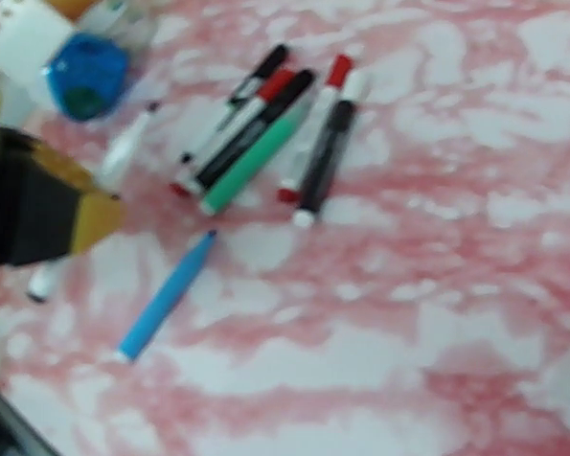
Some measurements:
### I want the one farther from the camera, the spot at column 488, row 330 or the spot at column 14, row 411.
the spot at column 14, row 411

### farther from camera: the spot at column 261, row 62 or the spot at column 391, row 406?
the spot at column 261, row 62

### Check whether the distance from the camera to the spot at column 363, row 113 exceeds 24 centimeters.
yes

